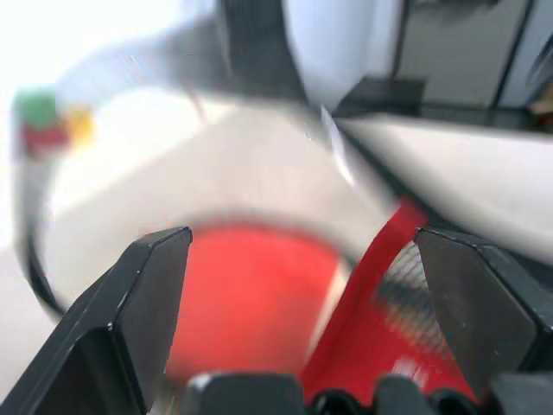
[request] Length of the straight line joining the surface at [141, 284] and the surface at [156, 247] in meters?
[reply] It's about 0.012 meters.
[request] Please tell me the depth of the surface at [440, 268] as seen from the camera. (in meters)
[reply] 0.090 meters or so.
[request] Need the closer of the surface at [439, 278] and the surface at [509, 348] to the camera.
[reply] The closer one is the surface at [509, 348].
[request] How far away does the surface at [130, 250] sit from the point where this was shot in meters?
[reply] 0.076 meters from the camera.
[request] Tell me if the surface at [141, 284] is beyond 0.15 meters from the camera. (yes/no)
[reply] No
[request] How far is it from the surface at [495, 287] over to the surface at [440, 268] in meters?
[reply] 0.022 meters
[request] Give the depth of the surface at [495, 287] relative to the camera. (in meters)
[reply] Its depth is about 0.067 meters.
